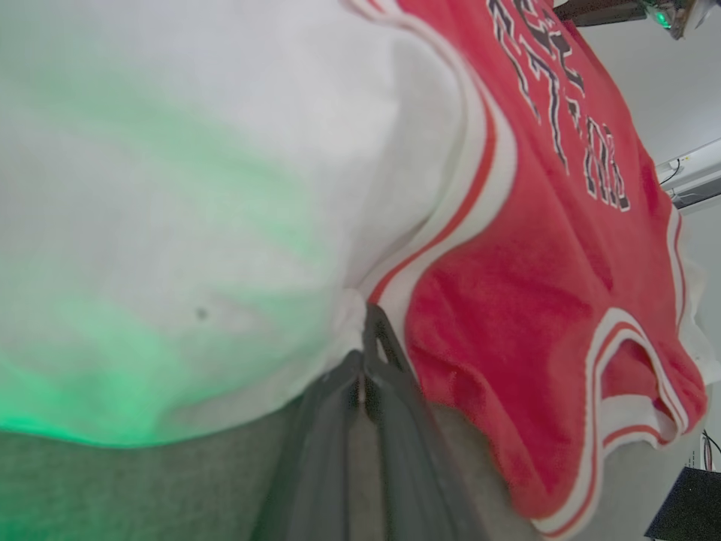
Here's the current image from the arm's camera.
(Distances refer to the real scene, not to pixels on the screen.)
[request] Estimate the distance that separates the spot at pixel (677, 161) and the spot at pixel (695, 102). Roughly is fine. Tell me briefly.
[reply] Just about 1 foot.
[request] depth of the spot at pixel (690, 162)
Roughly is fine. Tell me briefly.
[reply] Somewhere near 4 feet.
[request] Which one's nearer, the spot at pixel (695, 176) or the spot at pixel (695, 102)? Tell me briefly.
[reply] That would be the spot at pixel (695, 102).
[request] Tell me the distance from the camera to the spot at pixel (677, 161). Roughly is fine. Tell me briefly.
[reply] I'd estimate 4 feet.
